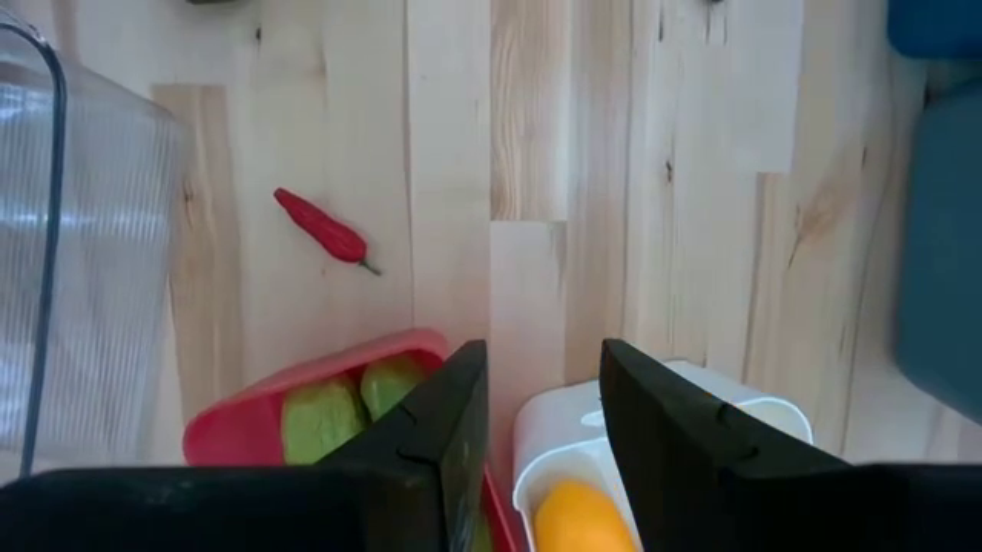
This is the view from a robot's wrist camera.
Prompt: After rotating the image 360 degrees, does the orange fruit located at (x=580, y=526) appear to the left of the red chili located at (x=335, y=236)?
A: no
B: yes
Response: A

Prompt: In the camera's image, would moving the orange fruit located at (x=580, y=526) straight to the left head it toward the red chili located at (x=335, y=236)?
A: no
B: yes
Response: B

